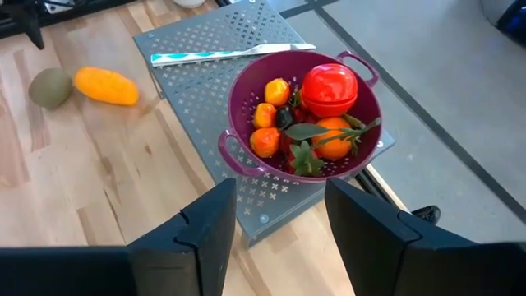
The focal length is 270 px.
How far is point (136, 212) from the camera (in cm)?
40.0
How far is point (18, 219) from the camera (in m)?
0.38
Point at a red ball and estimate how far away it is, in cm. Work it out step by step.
Location: (331, 86)
Endpoints: (301, 90), (357, 90)
Size in the image = 357 - 301 = 56 px
Actual size ≈ 5.4 cm
Depth = focal length · actual size / size in the image = 270 · 5.4 / 56 = 26.0 cm
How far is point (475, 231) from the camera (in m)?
1.30
